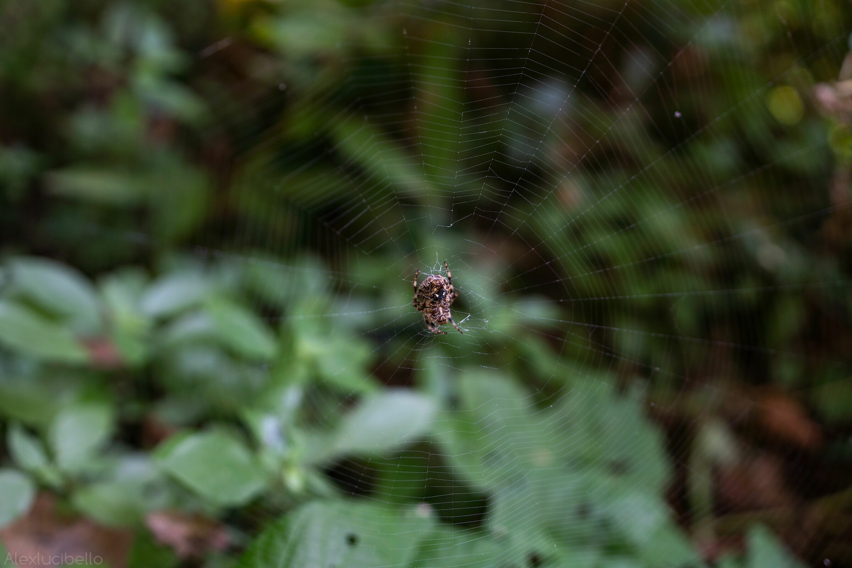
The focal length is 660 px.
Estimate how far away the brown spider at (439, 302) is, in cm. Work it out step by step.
Opposite edges: (416, 269), (461, 333)
Actual size ~ 2.8 cm
Size in the image = sqrt((461 - 416)**2 + (333 - 269)**2) = 78 px
Depth = focal length * actual size / size in the image = 660 * 2.8 / 78 = 23.7 cm
